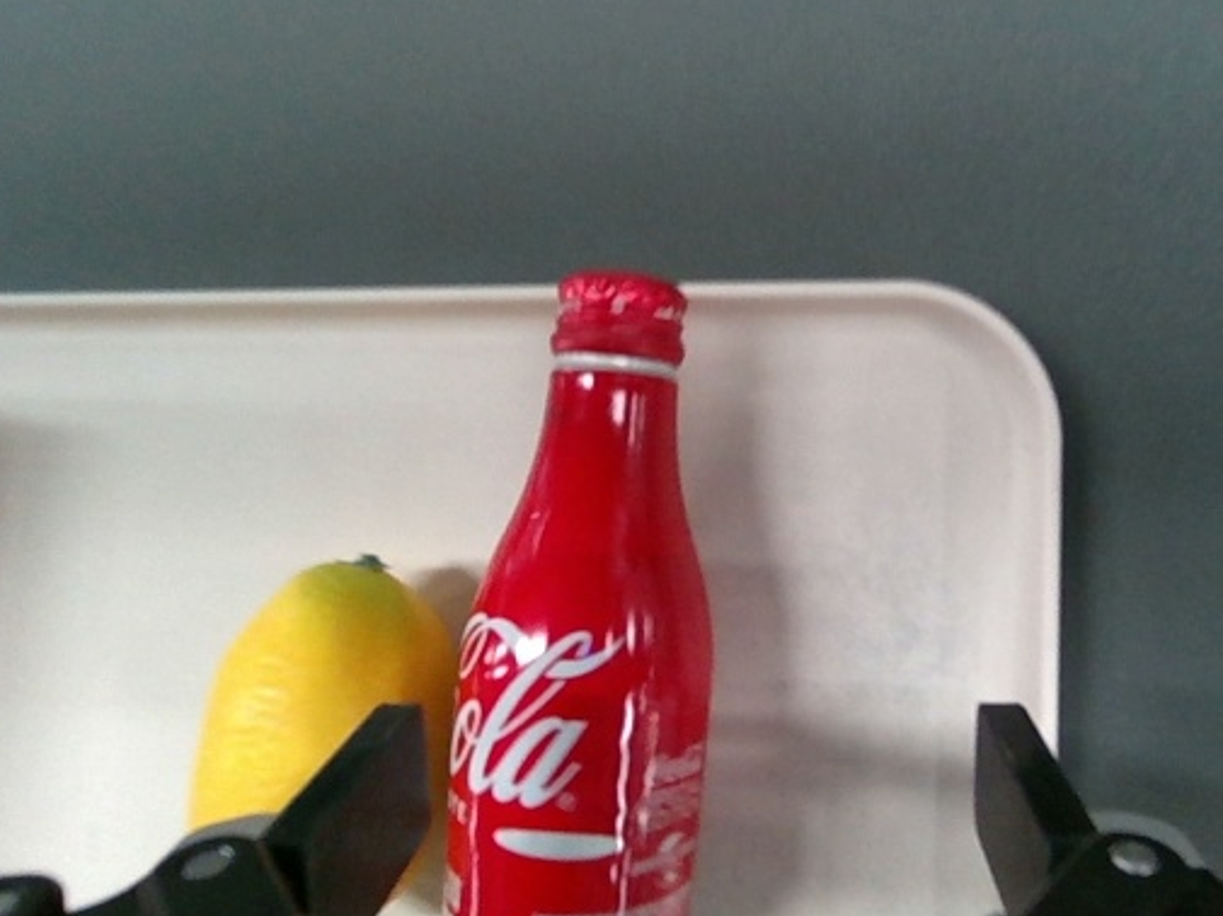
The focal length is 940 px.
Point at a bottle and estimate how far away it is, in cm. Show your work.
Position in the image: (580, 640)
Endpoints: (468, 621), (709, 640)
Apparent size = sqrt((709 - 468)**2 + (640 - 621)**2) = 242 px
Actual size ~ 4.8 cm
Depth = focal length * actual size / apparent size = 940 * 4.8 / 242 = 18.6 cm
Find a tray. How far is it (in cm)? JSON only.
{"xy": [887, 519], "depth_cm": 22.3}
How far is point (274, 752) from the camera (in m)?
0.189
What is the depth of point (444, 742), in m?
0.211
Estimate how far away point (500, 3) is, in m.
0.262
